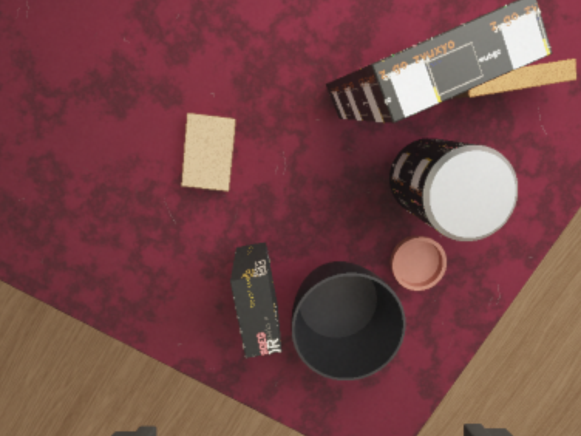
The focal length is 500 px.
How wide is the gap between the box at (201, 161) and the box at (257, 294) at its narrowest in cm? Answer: 5.7
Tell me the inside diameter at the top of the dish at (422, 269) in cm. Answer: 4.6
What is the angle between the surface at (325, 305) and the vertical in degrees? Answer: 90
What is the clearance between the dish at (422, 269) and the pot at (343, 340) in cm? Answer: 1.6
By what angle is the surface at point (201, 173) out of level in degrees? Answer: 0
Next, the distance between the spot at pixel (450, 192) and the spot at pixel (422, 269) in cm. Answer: 14.4
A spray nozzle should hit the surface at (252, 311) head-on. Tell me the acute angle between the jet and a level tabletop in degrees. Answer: 90
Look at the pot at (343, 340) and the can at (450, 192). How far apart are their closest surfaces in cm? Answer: 6.2
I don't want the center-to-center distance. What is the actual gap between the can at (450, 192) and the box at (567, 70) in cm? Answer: 3.7
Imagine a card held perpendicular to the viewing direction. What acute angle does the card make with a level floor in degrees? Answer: 12
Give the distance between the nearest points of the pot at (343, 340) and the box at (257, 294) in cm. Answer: 1.0
